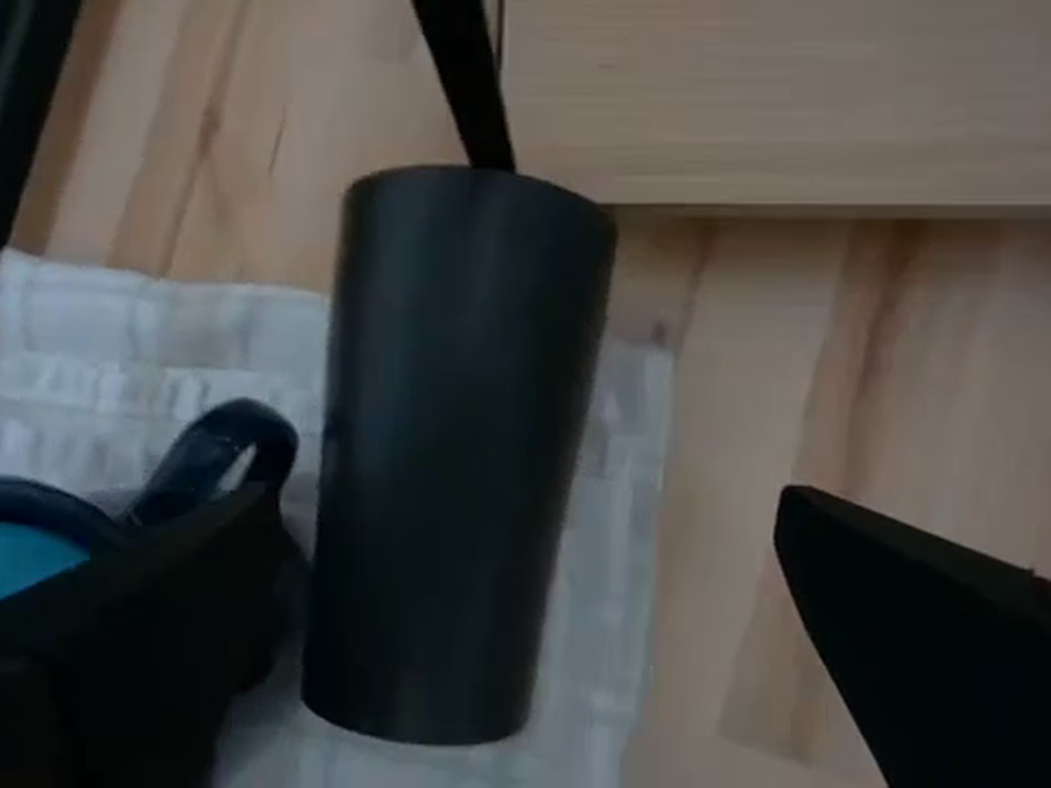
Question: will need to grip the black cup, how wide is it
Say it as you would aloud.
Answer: six centimetres

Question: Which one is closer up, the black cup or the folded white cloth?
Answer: the black cup

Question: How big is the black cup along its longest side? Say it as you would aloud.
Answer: fourteen centimetres

